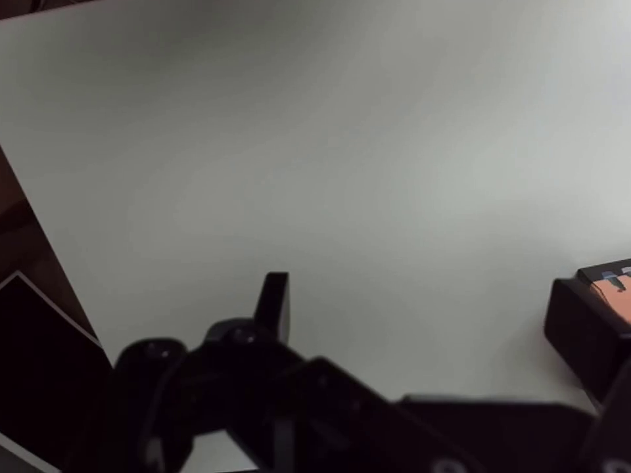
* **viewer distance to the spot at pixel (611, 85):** 0.556 meters
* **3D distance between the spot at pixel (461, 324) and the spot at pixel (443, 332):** 0.030 meters
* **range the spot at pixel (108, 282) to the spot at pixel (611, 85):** 0.716 meters
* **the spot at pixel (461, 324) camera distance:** 0.725 meters
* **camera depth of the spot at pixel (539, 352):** 0.745 meters
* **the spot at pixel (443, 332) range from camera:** 0.734 meters
